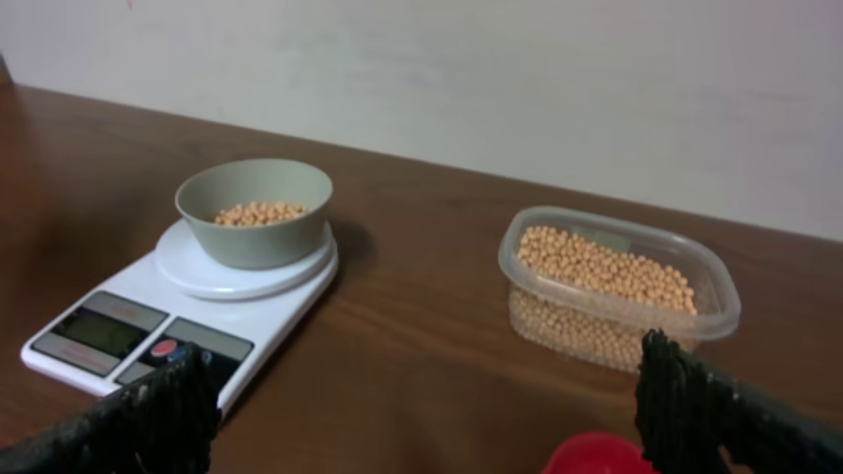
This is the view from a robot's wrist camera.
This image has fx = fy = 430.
from the fingertips, is the bowl seen at [265, 179] under 5.9 inches away
(A) Yes
(B) No
(B)
From the tips of the fingers, how far forward along the approach axis is the scale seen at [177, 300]?
(A) 8.0 inches
(B) 4.3 inches
(A)
For alignment with the scale, would you move the gripper left or right?
(A) right
(B) left
(B)
